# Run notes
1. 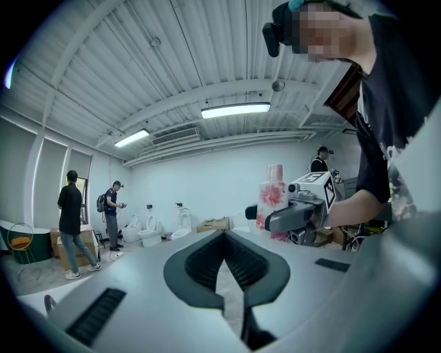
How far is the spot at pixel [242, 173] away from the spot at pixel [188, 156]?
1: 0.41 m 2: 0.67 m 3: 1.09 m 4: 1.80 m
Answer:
4
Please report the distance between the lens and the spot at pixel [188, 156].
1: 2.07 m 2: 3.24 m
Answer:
2
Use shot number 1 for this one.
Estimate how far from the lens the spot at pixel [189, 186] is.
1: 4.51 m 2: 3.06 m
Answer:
2
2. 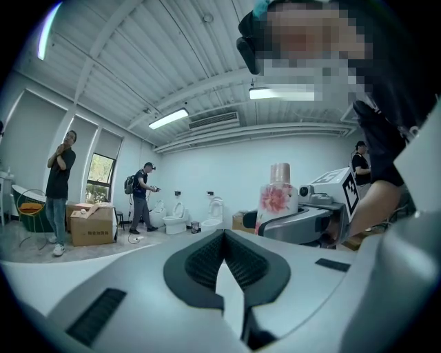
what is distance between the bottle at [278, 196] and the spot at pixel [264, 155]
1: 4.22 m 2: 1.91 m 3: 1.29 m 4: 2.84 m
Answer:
4
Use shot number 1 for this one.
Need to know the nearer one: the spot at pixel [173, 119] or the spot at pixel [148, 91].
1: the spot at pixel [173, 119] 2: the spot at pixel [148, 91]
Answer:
2
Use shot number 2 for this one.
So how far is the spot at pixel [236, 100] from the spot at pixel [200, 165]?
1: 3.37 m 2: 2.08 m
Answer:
2
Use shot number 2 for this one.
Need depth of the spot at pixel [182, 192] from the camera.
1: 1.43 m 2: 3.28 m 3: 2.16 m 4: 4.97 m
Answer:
2
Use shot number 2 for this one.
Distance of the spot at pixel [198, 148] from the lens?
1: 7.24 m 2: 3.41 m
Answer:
2
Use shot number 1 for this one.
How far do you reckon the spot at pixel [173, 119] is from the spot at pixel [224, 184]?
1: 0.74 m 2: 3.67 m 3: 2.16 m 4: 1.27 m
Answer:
3
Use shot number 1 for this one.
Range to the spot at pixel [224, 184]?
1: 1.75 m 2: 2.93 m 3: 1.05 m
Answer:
2
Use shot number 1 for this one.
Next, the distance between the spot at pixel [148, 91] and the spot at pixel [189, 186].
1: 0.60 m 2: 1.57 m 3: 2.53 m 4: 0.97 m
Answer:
3
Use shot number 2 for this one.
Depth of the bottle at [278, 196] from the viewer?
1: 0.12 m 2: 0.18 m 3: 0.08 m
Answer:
1
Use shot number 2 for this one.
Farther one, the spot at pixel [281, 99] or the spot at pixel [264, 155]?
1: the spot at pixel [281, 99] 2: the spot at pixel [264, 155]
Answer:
2
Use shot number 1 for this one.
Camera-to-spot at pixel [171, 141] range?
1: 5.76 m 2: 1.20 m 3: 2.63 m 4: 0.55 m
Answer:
3
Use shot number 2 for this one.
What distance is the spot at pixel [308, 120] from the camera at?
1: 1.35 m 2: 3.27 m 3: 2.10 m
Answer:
3
